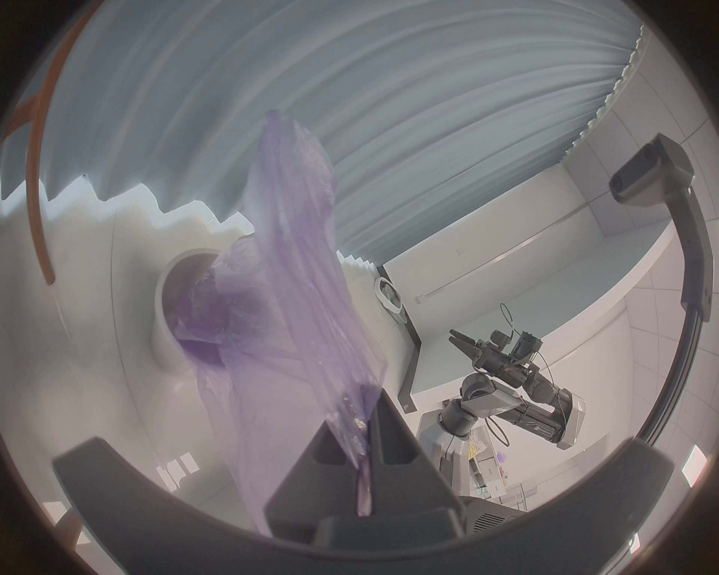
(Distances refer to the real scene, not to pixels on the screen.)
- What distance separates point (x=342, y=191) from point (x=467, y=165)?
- About 80 centimeters apart.
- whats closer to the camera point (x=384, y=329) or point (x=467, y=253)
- point (x=384, y=329)
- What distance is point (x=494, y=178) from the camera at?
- The depth is 126 centimeters.
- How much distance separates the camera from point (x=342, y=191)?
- The camera is 83 centimeters from point (x=342, y=191).
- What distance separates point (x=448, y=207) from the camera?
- 147 centimeters from the camera.
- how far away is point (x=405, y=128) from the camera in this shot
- I'd estimate 57 centimeters.
